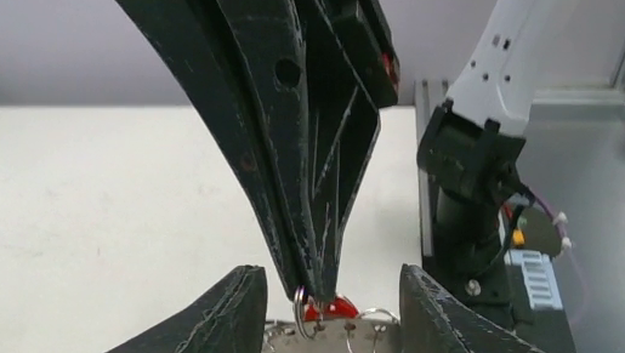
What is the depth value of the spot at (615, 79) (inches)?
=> The camera is 28.4 in from the spot at (615, 79).
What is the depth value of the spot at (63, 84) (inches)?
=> The camera is 33.6 in from the spot at (63, 84).
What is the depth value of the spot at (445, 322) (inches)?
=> The camera is 3.8 in from the spot at (445, 322).
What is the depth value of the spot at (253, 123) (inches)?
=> The camera is 6.9 in from the spot at (253, 123).
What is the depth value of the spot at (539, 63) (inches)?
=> The camera is 16.9 in from the spot at (539, 63).
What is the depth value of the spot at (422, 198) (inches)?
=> The camera is 23.0 in from the spot at (422, 198).
